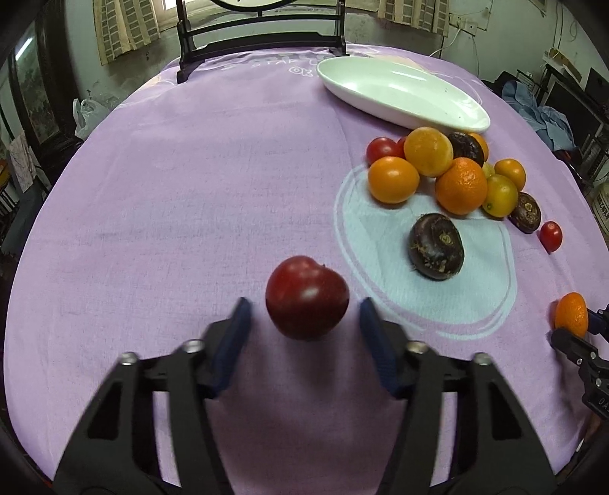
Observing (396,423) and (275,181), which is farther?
(275,181)

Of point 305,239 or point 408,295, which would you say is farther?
point 305,239

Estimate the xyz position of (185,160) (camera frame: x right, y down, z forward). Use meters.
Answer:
(-0.111, -0.076, 0.190)

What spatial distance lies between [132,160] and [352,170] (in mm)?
231

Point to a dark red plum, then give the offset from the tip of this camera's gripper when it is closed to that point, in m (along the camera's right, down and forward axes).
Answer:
(307, 298), offset (0.002, -0.012, -0.038)

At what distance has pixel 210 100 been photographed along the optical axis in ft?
0.86

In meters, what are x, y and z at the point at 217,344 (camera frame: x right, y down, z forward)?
(-0.032, 0.038, 0.077)

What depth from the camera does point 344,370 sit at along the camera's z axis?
0.339 ft

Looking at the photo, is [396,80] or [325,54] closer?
[396,80]

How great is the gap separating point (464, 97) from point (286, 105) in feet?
0.97

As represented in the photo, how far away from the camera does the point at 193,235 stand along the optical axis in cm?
14.7

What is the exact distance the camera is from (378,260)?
0.452ft

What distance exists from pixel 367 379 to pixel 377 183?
120 mm

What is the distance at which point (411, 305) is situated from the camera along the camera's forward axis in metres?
0.12

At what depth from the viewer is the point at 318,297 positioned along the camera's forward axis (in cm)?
9.3

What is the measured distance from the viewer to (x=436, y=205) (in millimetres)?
165

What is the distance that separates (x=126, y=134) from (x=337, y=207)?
298 mm

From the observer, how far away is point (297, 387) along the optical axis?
0.10 meters
